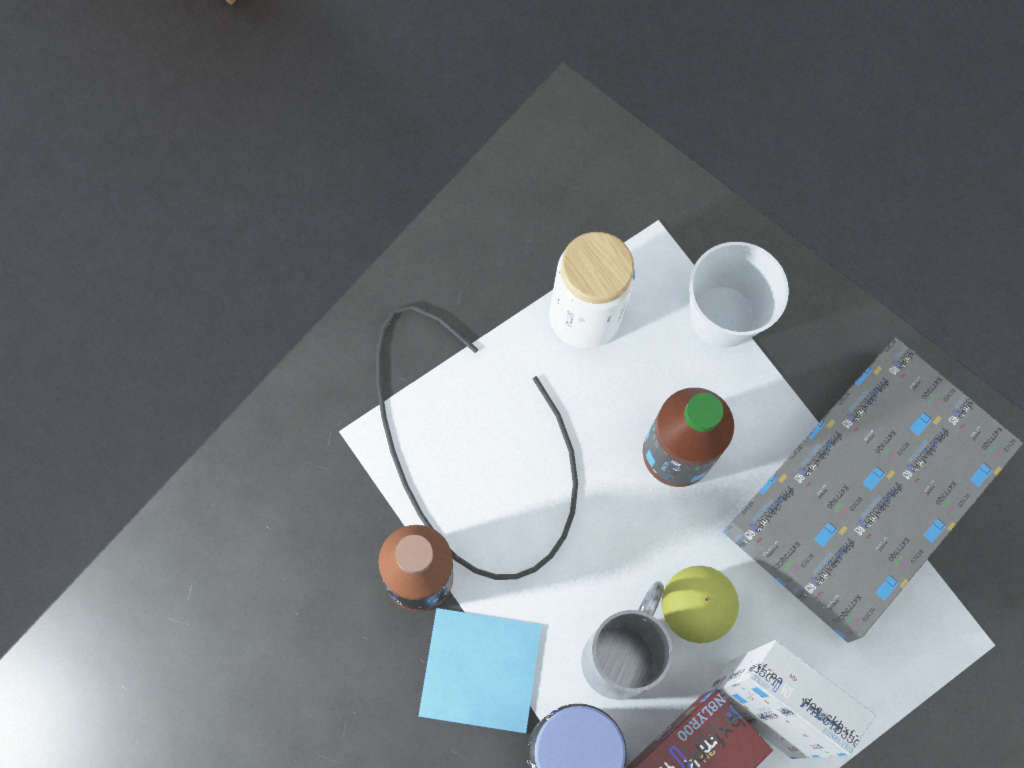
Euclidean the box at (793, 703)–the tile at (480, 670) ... 11.7 inches
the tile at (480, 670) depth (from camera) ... 46.7 inches
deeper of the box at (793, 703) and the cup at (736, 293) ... the cup
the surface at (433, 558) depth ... 43.4 inches
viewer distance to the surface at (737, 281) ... 50.4 inches
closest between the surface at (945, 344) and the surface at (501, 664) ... the surface at (501, 664)
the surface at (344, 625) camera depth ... 47.2 inches
